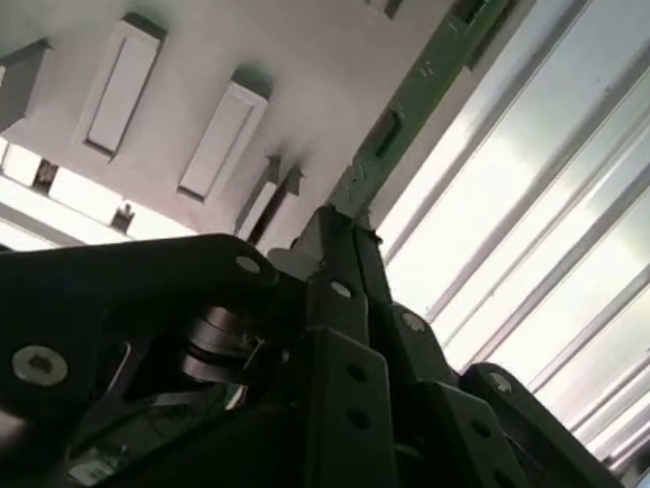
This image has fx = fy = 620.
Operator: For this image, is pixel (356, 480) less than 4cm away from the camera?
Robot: No
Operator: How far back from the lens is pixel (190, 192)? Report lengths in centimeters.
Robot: About 26.9cm
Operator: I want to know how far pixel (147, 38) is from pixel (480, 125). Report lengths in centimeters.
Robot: About 14.4cm
